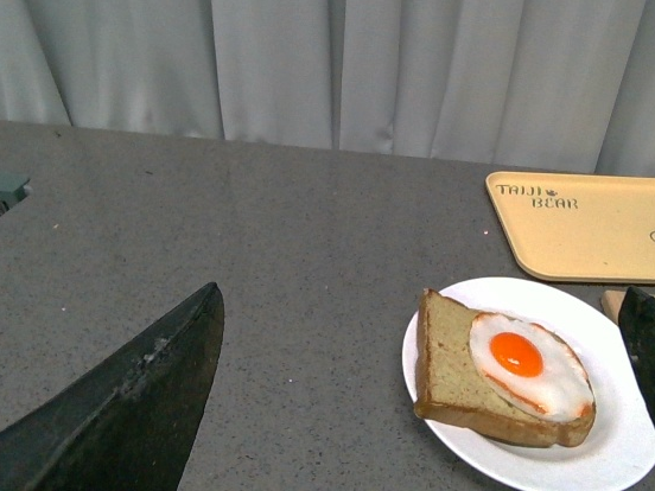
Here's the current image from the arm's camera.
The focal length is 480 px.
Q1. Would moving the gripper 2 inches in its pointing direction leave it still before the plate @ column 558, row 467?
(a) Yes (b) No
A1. a

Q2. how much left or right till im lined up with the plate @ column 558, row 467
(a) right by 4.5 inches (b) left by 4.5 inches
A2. a

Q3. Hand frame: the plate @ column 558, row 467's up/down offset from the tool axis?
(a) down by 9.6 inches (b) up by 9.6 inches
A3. a

